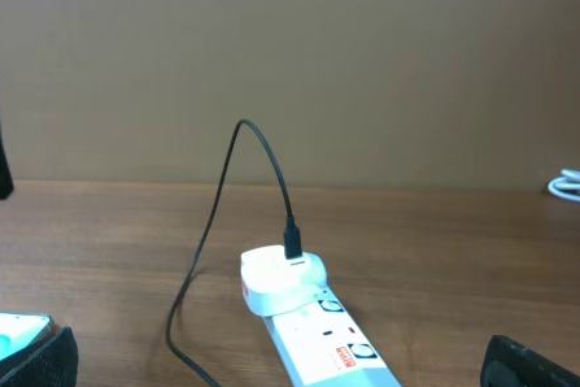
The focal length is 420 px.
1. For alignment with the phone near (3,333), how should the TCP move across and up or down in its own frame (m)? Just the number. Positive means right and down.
(-0.236, 0.178)
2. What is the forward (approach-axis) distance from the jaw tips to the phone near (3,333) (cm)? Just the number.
20.1
